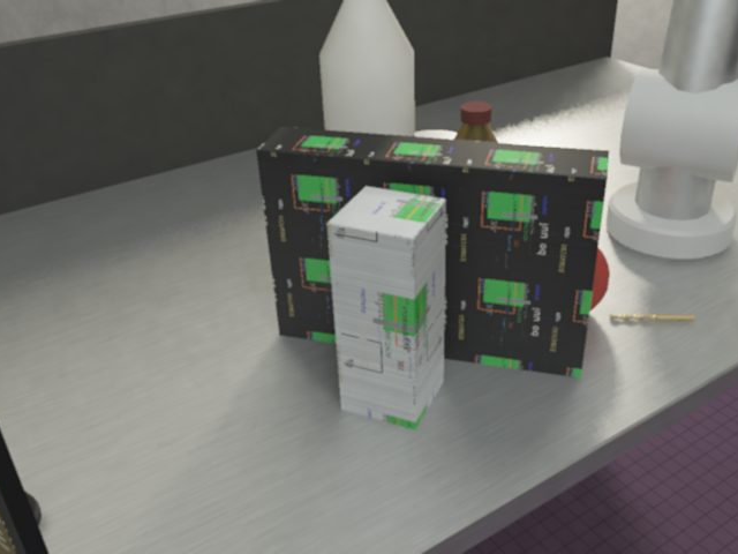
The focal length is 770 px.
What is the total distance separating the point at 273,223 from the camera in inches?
26.44

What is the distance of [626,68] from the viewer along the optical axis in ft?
4.620

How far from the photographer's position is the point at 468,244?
627mm

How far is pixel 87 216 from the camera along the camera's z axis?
3.194ft

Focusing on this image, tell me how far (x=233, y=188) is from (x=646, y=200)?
20.52 inches

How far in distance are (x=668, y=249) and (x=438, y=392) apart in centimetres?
33.3

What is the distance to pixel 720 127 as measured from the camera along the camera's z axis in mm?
752

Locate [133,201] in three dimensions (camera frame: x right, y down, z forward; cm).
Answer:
(-30.6, -9.8, 100.5)

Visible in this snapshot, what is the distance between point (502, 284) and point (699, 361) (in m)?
0.199

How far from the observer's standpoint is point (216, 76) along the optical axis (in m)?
1.064

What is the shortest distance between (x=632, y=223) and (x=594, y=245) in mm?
264

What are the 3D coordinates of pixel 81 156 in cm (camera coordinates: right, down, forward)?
(-37.5, -15.7, 101.0)

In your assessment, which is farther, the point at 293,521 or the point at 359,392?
the point at 359,392

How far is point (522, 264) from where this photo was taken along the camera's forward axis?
623mm

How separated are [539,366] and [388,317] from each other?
17.4 centimetres

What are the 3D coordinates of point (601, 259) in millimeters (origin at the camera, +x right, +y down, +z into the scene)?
(216, -17, 709)

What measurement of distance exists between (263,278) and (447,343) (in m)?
0.240

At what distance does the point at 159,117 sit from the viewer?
104.5cm

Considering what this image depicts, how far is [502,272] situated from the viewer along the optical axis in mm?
633
